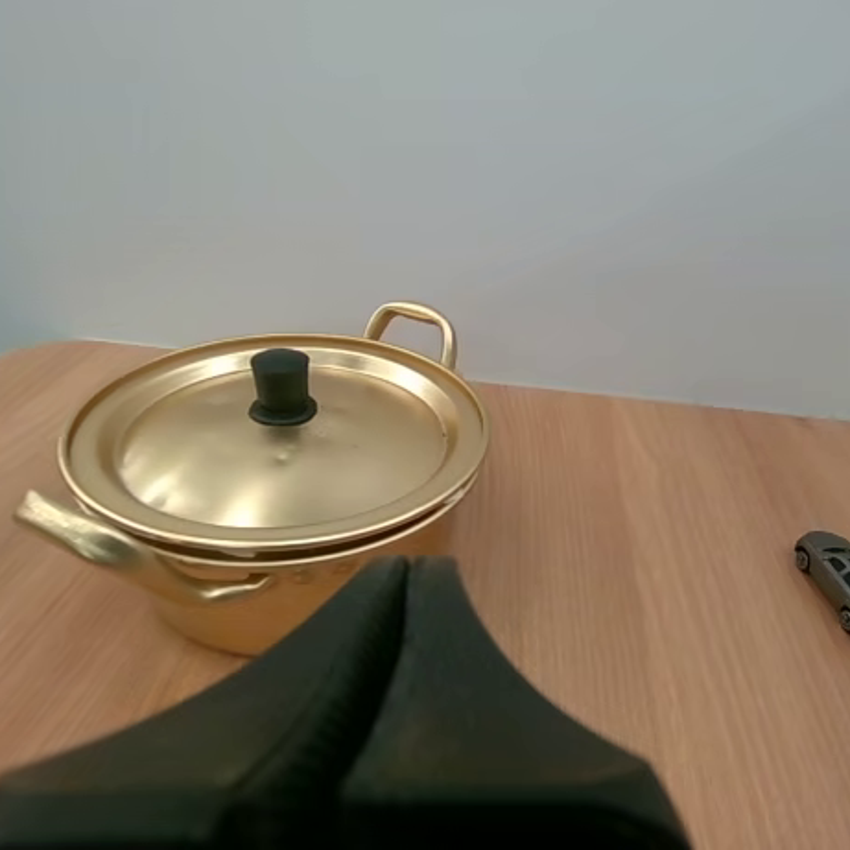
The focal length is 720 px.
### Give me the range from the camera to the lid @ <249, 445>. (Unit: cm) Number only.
27.2

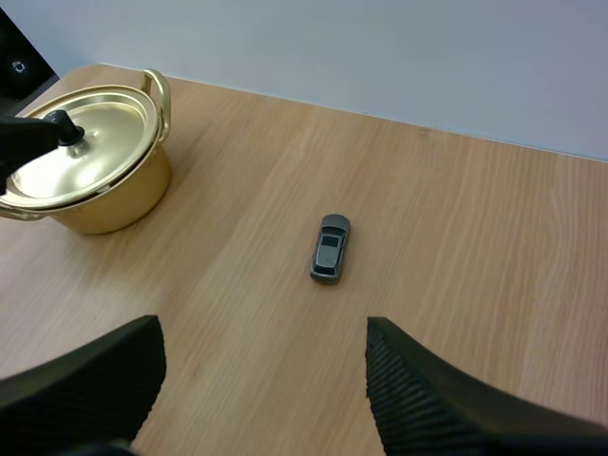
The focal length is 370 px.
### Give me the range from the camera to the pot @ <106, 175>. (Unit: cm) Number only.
32.9

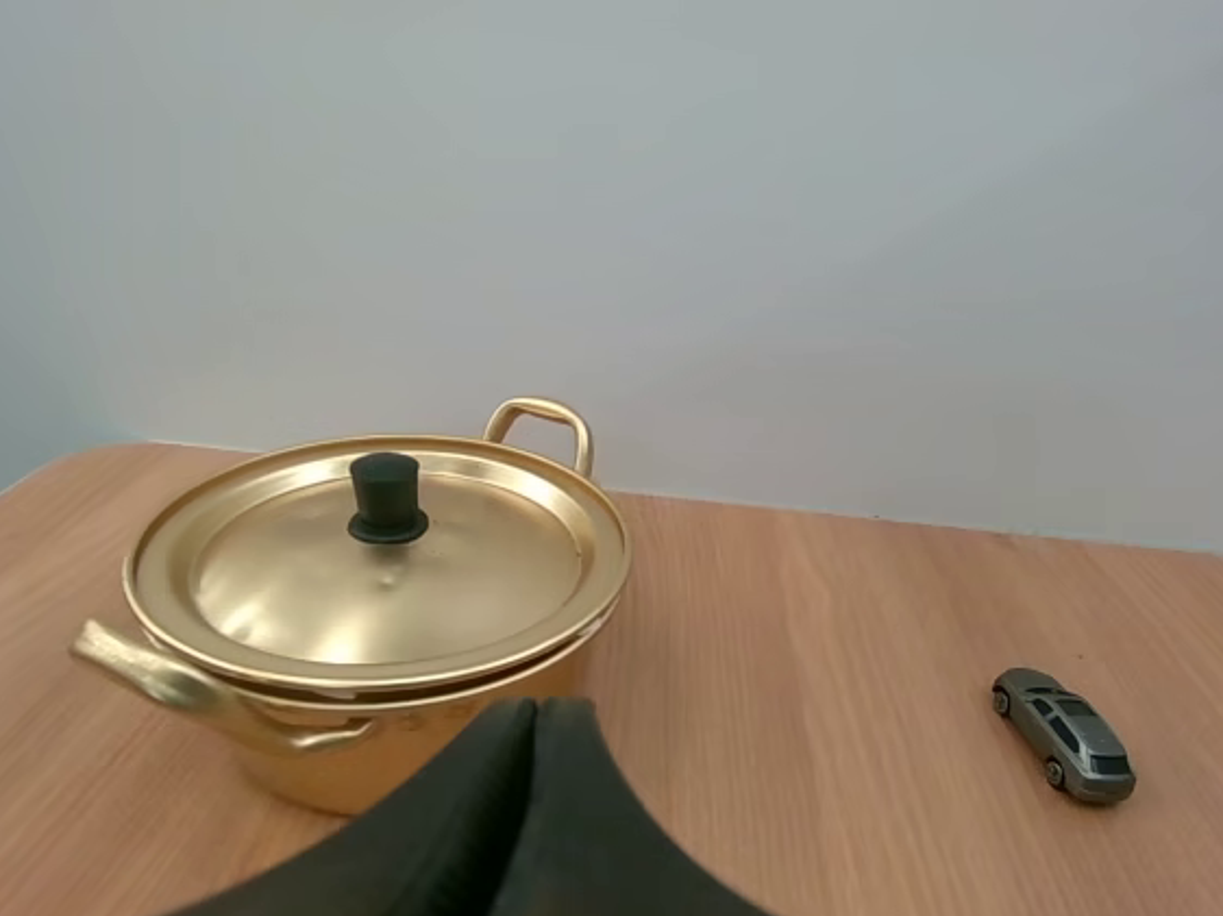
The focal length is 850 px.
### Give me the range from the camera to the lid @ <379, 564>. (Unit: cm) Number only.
27.4

